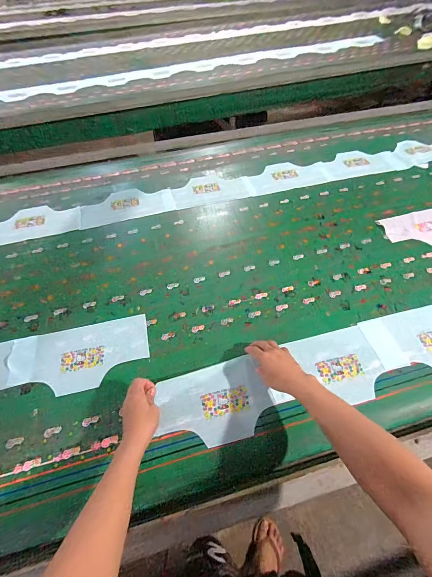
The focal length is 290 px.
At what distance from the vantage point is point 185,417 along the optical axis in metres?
0.617

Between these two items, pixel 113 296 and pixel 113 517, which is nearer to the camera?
pixel 113 517

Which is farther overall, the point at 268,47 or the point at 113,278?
the point at 268,47

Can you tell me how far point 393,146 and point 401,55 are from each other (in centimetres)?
105.5

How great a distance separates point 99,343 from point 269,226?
2.029 feet

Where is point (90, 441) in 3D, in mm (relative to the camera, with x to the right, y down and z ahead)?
(-256, 313, 602)

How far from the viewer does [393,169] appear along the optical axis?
3.557 ft

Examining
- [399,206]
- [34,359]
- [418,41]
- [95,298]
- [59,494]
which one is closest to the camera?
[59,494]

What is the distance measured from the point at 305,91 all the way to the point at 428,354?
6.009 ft

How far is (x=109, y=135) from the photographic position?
165.6 cm

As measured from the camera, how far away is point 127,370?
0.688m

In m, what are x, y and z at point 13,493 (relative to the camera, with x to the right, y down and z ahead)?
(-0.377, 0.381, 0.548)

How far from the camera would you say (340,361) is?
67.4 centimetres

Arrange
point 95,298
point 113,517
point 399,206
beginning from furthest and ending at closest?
point 399,206, point 95,298, point 113,517

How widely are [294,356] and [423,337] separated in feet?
1.041

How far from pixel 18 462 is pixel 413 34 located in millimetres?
2783

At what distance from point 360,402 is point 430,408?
0.148 meters

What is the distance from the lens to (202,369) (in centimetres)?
67.6

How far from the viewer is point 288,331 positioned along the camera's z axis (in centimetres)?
73.2

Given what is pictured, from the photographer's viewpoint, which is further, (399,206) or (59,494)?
(399,206)

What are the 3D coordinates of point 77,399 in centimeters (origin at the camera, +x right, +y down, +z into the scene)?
(-30.7, 24.5, 64.9)

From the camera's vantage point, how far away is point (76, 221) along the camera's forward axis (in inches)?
39.18

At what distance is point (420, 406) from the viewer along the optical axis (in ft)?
2.047
